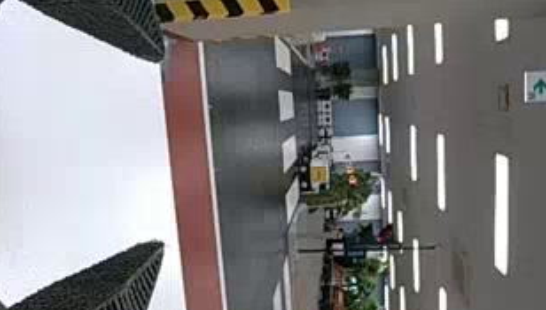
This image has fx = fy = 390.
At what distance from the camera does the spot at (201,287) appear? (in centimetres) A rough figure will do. From the viewpoint of this photo, the spot at (201,287) is 286 centimetres away.
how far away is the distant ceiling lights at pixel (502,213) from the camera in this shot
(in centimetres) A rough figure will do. The distance from the camera to the distant ceiling lights at pixel (502,213) comes out to 377 centimetres.
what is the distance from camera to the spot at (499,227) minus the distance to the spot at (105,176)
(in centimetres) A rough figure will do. Along the viewing axis, the spot at (499,227) lies beyond the spot at (105,176) by 344 centimetres.
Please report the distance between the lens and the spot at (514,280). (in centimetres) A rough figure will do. In camera coordinates, the spot at (514,280) has a depth of 364 centimetres.
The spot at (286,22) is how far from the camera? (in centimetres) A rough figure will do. Looking through the camera, the spot at (286,22) is about 231 centimetres away.
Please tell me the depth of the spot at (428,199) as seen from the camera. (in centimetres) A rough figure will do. From the lens, the spot at (428,199) is about 739 centimetres away.
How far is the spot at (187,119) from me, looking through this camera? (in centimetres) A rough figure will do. The camera sees the spot at (187,119) at a depth of 277 centimetres.
